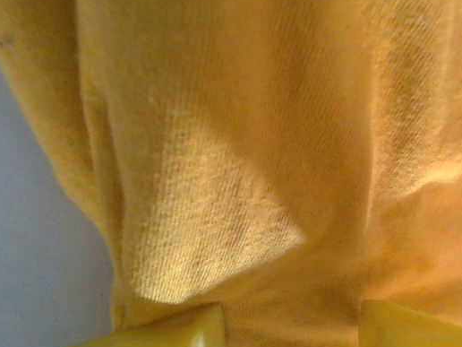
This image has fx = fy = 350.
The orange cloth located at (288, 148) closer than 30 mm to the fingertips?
no
